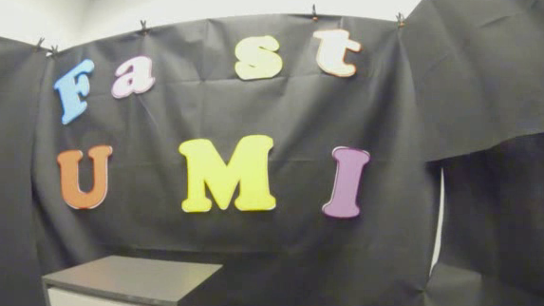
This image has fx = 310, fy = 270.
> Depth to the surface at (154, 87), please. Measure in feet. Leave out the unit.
4.1
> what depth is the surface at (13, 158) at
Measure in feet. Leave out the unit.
3.5
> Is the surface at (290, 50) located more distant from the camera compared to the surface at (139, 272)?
yep
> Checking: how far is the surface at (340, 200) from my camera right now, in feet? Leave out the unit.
3.7
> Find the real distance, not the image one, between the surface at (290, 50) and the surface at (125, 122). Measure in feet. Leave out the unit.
2.5
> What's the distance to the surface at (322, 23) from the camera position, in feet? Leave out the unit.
4.2
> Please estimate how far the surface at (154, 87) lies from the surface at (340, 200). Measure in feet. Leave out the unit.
3.0
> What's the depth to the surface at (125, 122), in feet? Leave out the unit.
4.0
